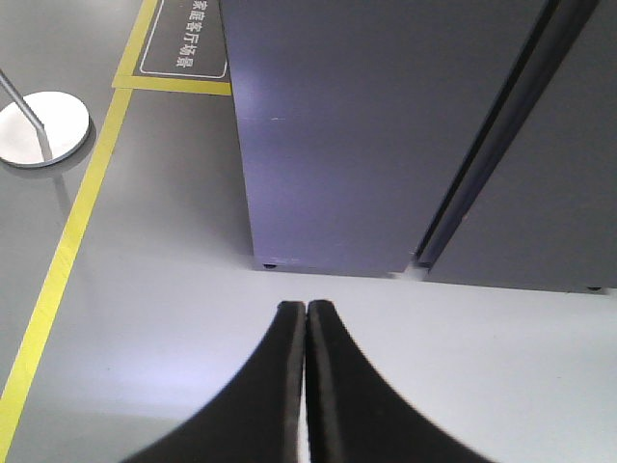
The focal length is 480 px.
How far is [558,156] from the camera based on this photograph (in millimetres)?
763

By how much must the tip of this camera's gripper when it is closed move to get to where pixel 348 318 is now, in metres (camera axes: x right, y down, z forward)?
(0.087, 0.215, 1.026)

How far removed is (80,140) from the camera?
1.372 meters

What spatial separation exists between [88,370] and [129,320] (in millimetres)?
135

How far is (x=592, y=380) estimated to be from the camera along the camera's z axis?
43.05 inches

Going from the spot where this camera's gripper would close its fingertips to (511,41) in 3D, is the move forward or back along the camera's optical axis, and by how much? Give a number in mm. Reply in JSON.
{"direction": "forward", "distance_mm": 469}

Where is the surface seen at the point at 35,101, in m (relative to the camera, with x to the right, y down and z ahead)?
(-0.826, -0.342, 1.435)

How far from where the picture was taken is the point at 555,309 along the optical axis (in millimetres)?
1174

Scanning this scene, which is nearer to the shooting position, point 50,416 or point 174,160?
point 50,416

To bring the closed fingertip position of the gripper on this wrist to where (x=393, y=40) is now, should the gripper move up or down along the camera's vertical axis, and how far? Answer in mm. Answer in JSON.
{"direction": "up", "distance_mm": 247}

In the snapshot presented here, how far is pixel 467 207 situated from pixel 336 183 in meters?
0.257

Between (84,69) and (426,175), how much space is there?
125.1cm

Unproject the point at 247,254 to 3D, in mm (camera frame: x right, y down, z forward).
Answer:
(-166, 98, 1229)

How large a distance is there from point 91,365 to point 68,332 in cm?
10.4

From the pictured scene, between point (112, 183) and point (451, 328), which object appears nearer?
point (451, 328)

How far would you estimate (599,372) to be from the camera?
1.100m

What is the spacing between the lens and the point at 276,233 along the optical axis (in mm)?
1037

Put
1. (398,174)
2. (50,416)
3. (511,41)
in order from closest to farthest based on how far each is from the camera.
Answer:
(511,41)
(398,174)
(50,416)

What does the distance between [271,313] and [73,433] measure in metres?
0.482

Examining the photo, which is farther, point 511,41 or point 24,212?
point 24,212

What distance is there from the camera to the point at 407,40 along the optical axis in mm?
596

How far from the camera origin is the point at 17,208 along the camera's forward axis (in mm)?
1293

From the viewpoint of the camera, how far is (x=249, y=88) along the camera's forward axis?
67.5 cm

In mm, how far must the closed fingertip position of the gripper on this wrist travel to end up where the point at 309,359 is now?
22

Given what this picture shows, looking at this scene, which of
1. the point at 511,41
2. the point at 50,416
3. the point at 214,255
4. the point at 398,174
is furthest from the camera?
the point at 214,255

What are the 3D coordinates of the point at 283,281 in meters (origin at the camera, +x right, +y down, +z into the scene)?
(-0.070, 0.162, 1.191)

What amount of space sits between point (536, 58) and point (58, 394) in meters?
1.116
